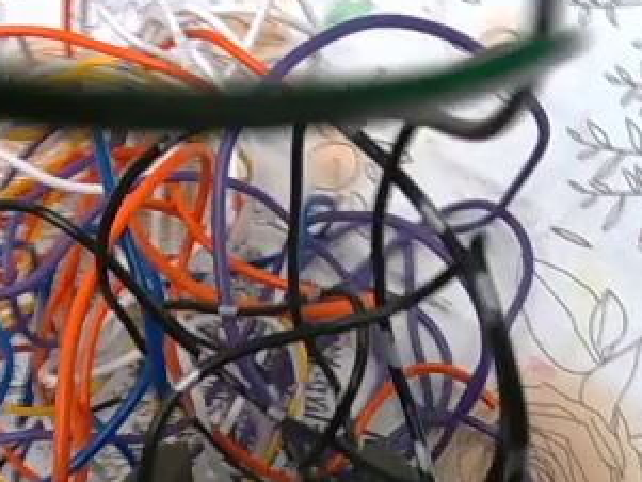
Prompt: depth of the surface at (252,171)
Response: 18.7 centimeters

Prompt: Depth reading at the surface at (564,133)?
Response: 17.1 centimeters

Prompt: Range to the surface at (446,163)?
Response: 17.7 centimeters

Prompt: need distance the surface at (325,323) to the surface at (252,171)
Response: 4.7 centimeters

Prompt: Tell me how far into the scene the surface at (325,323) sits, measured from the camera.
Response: 15.5 centimeters

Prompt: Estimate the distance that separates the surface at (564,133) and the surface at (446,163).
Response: 2.3 centimeters

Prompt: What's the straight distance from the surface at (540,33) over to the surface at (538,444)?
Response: 8.2 centimeters

